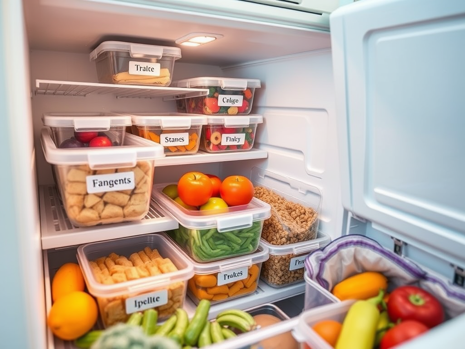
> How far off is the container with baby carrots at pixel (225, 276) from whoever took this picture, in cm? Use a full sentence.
The distance from the camera to the container with baby carrots at pixel (225, 276) is 92.7cm.
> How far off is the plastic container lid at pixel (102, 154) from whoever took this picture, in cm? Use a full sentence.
The distance from the camera to the plastic container lid at pixel (102, 154) is 80.6cm.
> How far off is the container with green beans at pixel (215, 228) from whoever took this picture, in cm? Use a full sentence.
The distance from the camera to the container with green beans at pixel (215, 228) is 91.4cm.
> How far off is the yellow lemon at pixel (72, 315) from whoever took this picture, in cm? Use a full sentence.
The distance from the camera to the yellow lemon at pixel (72, 315) is 76.0cm.
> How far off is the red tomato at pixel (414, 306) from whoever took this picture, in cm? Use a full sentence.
The distance from the camera to the red tomato at pixel (414, 306) is 72.4cm.
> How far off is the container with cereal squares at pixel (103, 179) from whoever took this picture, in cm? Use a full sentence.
The distance from the camera to the container with cereal squares at pixel (103, 179) is 81.5cm.
